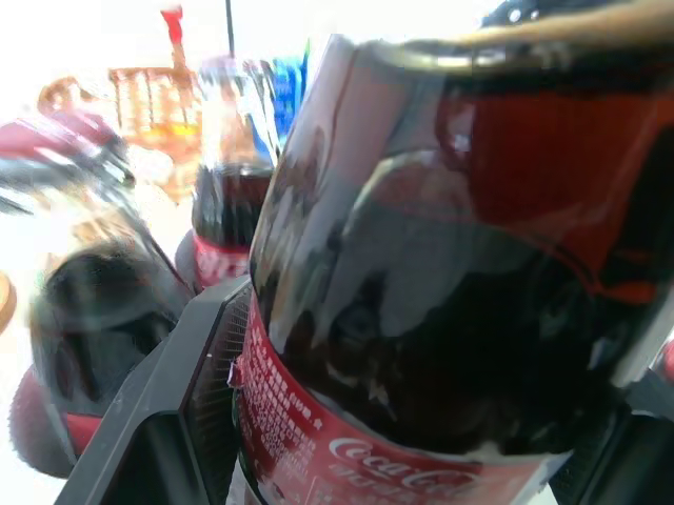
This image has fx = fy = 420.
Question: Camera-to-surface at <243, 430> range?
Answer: 6.7 cm

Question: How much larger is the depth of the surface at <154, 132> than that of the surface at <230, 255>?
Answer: 26.3 cm

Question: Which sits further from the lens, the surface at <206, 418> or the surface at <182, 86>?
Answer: the surface at <182, 86>

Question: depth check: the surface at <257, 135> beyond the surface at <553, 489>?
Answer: yes

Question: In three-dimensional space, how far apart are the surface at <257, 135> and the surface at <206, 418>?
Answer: 13.9 cm

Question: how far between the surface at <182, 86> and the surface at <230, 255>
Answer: 33.5 cm

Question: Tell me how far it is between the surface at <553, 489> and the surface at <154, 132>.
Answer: 48.4 cm

